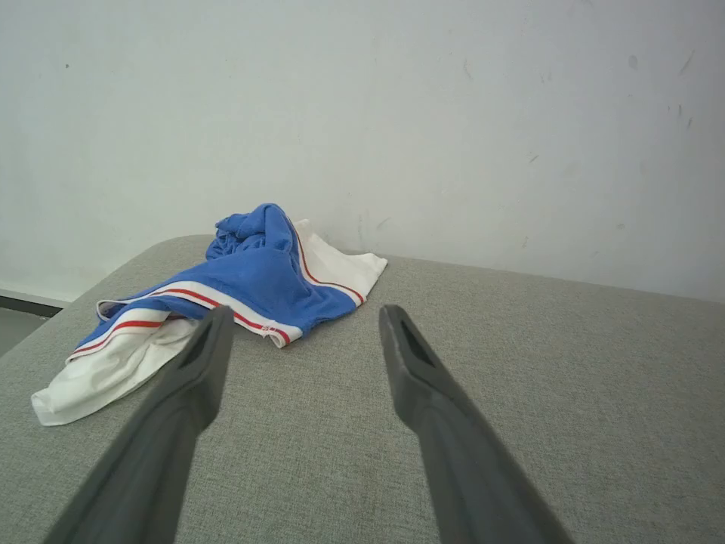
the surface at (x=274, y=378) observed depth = 27.9 centimeters
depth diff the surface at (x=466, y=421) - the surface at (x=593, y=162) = -49.6 centimeters
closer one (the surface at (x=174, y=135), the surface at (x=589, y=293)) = The surface at (x=589, y=293)
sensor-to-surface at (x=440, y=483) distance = 6.6 centimeters
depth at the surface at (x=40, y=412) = 22.4 centimeters
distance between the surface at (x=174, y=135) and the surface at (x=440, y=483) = 70.5 centimeters
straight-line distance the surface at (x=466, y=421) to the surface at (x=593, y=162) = 61.4 centimeters
